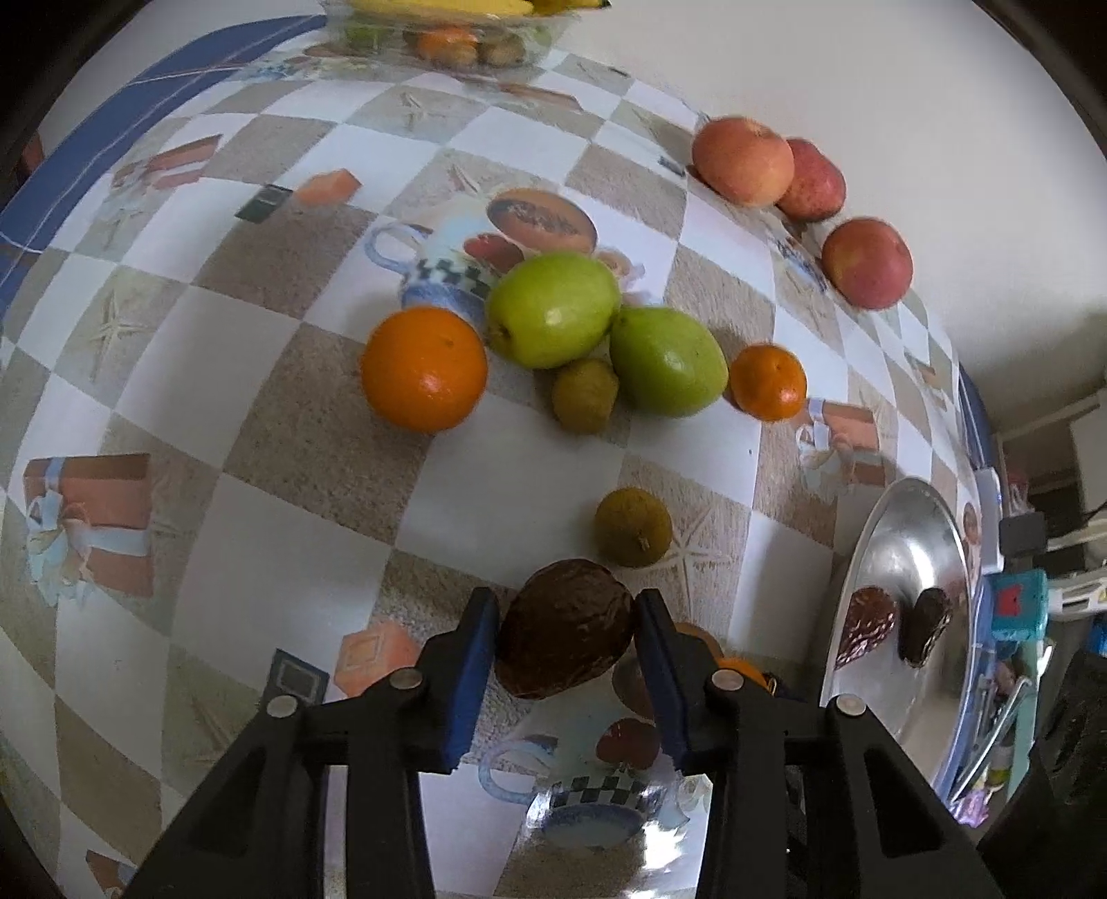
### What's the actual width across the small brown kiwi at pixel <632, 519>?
roughly 2.5 cm

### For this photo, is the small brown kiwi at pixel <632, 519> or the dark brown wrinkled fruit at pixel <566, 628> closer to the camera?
the dark brown wrinkled fruit

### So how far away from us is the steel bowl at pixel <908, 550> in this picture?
roughly 21.8 cm

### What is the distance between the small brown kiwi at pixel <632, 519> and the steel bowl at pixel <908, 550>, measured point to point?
roughly 23.7 cm

